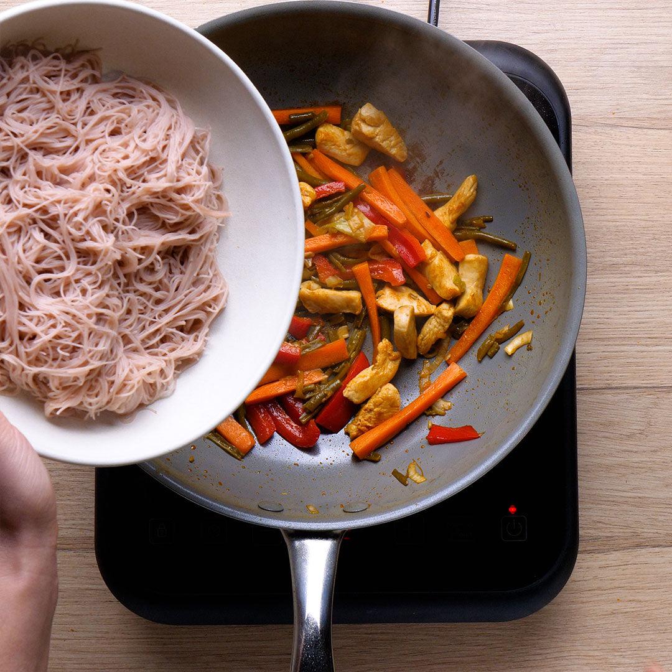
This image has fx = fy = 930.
how far away is the green bean at pixel column 482, row 236 from the camera in this shot
(A) 6.7 inches
(B) 12.1 inches
(C) 21.7 inches
C

Estimate how far from the lens the carrot stick at pixel column 406, row 413 is.
(A) 45.3 inches
(B) 21.3 inches
B

How far is the red bell pepper strip at pixel column 339, row 402 away from the black cooktop surface at pixel column 378, row 561?
(A) 1.7 inches
(B) 17.3 inches
(C) 3.7 inches
(D) 8.0 inches
C

Distance of the red bell pepper strip at pixel column 339, row 402 from the lens?
(A) 21.8 inches
(B) 92.2 inches
(C) 44.9 inches
A

What's the depth of the black cooktop surface at pixel column 378, row 561 in this frame?
(A) 21.1 inches
(B) 14.9 inches
(C) 30.0 inches
A

